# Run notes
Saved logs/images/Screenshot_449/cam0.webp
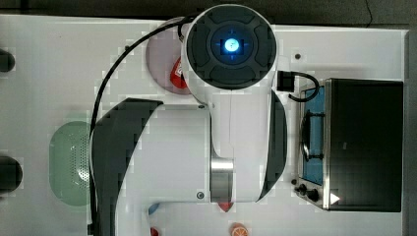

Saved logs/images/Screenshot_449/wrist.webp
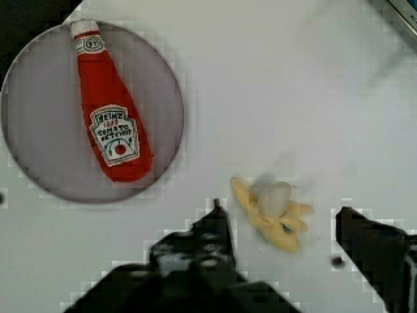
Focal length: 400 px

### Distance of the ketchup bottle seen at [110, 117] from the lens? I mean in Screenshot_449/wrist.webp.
500mm from the camera.

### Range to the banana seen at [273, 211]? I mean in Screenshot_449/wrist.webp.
It's roughly 546mm from the lens.

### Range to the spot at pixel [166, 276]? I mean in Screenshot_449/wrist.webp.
Roughly 111mm from the viewpoint.

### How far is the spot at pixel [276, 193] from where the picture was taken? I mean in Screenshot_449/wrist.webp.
Roughly 545mm.

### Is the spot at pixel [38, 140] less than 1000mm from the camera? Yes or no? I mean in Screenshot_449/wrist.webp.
yes

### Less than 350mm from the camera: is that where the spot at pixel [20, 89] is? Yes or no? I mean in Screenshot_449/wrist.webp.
no

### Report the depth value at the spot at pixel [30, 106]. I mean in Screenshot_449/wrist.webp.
Roughly 526mm from the viewpoint.

